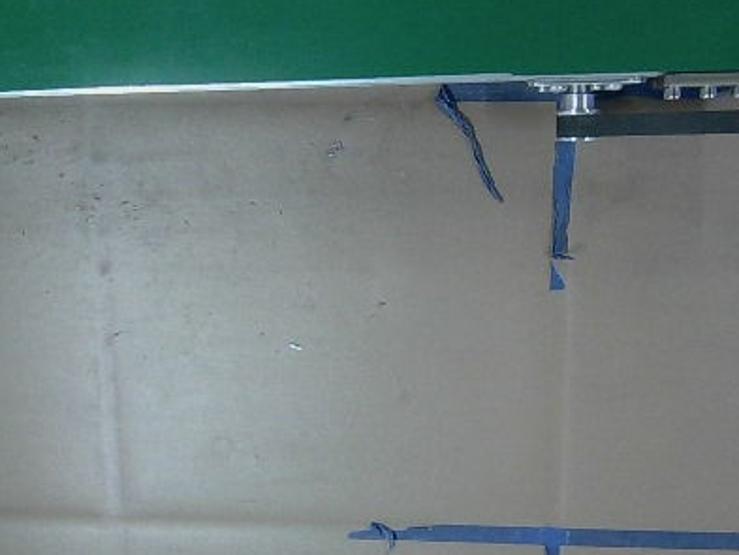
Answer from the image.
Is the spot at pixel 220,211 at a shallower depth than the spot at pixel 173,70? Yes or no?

No

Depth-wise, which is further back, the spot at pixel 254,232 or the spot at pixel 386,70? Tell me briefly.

It would be the spot at pixel 254,232.

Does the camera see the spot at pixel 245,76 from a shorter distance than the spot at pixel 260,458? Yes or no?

Yes

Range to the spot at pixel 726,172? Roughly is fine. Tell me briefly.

43 centimeters or so.

